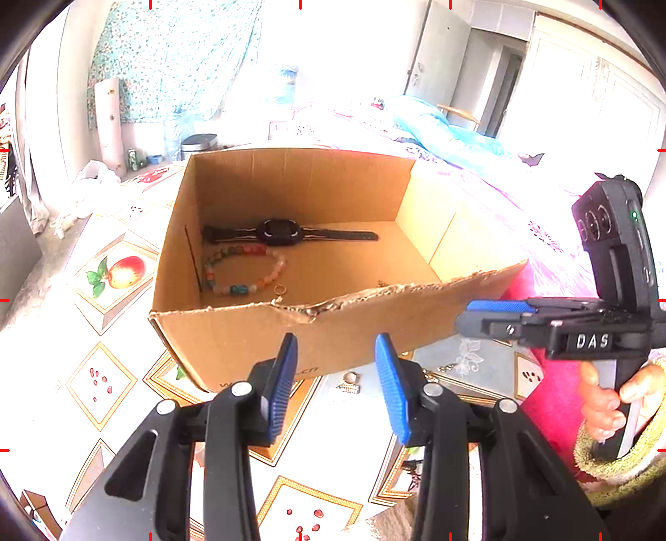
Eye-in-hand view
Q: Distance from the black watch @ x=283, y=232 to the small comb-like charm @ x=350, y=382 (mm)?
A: 192
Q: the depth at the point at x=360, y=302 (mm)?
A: 131
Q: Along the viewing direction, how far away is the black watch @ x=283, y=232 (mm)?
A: 306
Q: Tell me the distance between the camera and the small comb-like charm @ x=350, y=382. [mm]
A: 206
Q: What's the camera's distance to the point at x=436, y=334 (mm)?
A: 222
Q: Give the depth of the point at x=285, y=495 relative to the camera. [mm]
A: 131
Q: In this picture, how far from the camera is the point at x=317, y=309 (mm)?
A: 124
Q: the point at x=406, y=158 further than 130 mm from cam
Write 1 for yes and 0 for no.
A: 1
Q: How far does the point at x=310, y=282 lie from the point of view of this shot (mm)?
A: 274
